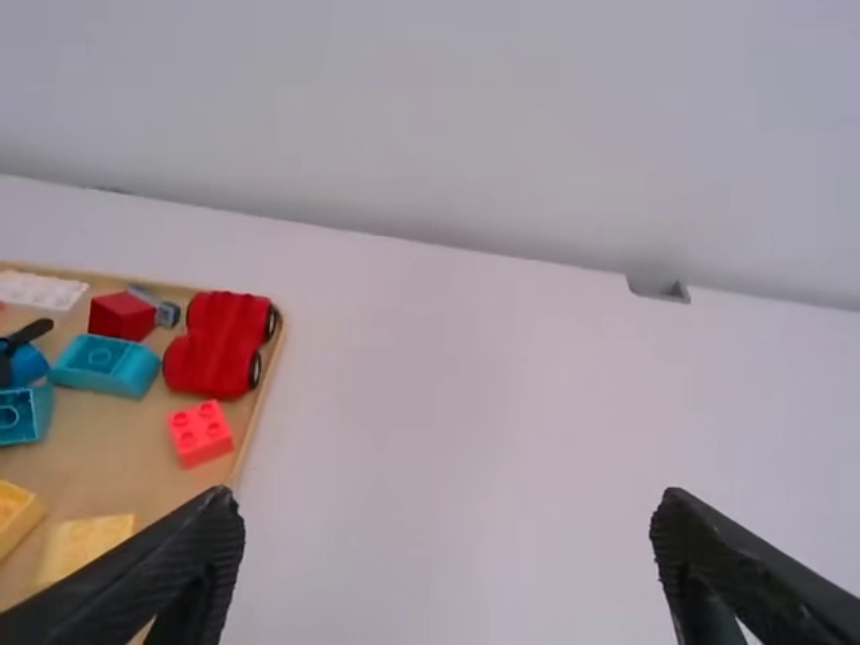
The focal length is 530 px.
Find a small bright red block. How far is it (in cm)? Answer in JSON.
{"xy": [203, 430], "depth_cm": 33.3}
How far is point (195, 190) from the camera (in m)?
0.538
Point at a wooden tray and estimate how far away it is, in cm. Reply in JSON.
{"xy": [122, 464], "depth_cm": 32.9}
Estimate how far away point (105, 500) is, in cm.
31.2
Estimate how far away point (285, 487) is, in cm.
33.6
